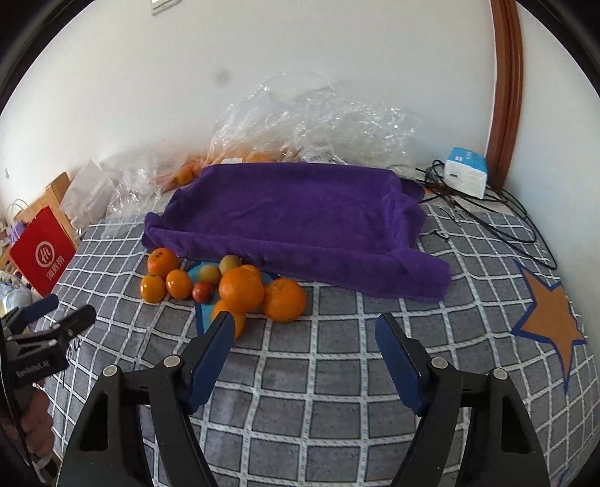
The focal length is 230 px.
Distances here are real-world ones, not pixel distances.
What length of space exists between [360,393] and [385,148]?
426 mm

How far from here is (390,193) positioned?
296 mm

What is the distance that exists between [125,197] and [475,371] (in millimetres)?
618

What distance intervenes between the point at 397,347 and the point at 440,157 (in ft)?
1.83

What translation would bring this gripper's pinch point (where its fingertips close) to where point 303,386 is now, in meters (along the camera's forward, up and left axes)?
(0.034, -0.067, 0.001)

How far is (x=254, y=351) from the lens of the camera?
18.8cm

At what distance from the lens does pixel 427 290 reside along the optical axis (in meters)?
0.20

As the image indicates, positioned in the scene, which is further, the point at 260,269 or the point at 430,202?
the point at 430,202

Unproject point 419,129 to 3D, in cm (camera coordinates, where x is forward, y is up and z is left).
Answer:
(42.7, 29.1, -26.5)

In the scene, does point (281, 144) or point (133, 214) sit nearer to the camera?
point (133, 214)

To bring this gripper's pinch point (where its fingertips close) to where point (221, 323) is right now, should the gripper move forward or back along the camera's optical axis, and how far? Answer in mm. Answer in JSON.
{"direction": "back", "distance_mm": 32}

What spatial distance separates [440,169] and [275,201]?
0.38 m

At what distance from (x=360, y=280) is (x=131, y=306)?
0.897ft

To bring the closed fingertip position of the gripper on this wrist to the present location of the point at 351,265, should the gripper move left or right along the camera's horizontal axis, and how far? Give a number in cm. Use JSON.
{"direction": "right", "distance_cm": 4.4}

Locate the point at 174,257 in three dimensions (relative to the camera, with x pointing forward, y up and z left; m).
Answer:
(0.252, -0.003, 0.158)

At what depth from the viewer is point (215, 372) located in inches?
3.16

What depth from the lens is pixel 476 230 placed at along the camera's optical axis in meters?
0.28

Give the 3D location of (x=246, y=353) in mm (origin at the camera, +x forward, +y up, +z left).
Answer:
(186, -87, 51)

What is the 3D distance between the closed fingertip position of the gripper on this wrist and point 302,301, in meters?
0.07

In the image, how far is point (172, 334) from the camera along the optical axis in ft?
0.65

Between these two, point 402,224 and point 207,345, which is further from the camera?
point 402,224

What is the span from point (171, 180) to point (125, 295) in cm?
26.6

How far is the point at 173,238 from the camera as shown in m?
0.27

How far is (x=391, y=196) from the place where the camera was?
0.955ft

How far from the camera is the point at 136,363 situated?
0.17m

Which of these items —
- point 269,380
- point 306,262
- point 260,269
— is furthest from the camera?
point 260,269

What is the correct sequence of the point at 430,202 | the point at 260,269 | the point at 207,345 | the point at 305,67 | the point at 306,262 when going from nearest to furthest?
the point at 207,345 < the point at 306,262 < the point at 260,269 < the point at 430,202 < the point at 305,67
